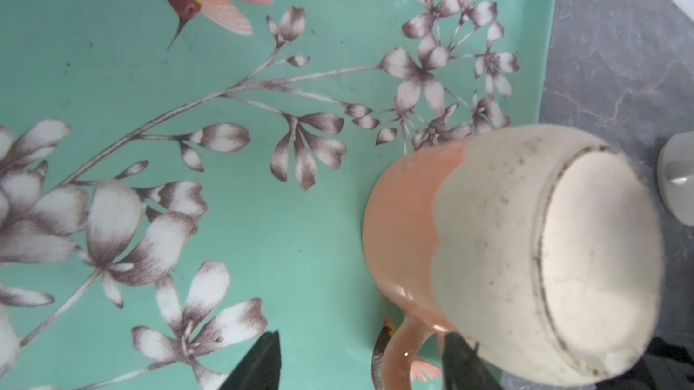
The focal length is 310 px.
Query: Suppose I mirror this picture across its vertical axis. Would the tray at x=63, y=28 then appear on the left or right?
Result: right
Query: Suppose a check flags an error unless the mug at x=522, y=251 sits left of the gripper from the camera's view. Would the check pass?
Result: no
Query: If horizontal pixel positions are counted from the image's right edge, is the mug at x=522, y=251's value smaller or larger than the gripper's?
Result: smaller
